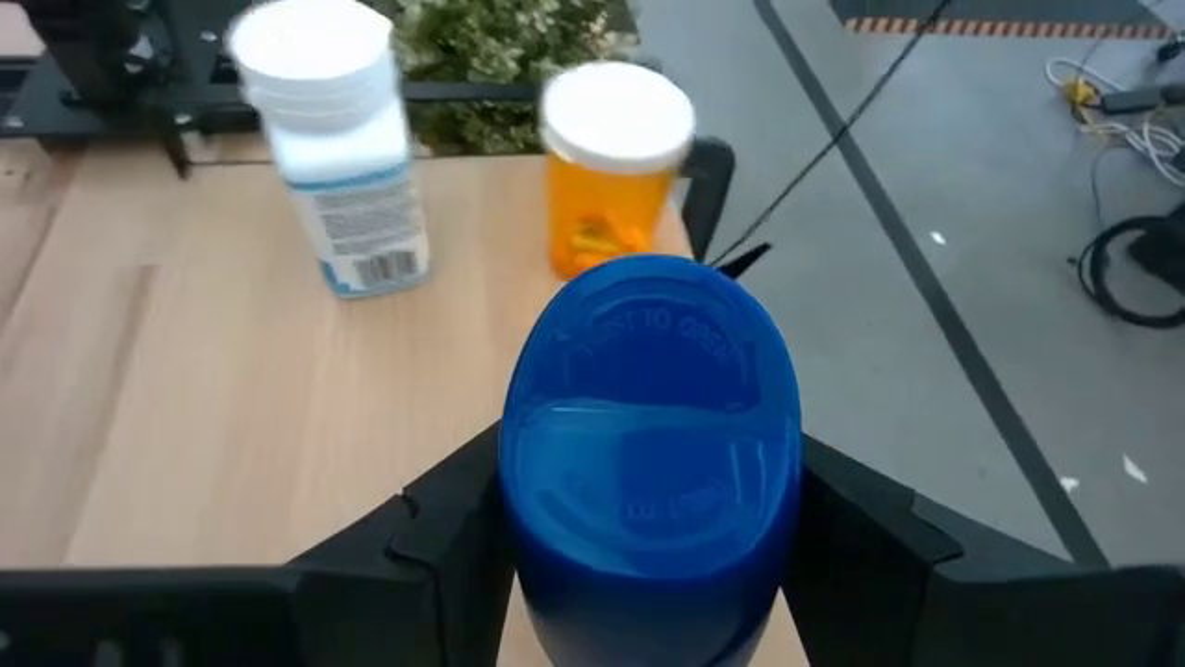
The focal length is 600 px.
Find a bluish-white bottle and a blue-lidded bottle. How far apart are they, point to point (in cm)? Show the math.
Bluish-white bottle: pixel (339, 165), depth ≈ 16.6 cm
Blue-lidded bottle: pixel (650, 427), depth ≈ 8.1 cm
Offset across the image ≈ 9.8 cm
Depth offset = 16.6 - 8.1 = 8.5 cm
Straight-line distance = √(offset across the image² + depth offset²) = √(9.8² + 8.5²) = 13.0 cm
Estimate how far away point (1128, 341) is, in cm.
147.8
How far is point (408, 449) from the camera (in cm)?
18.7
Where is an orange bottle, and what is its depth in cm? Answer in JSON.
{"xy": [613, 171], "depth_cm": 17.5}
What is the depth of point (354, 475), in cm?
18.1
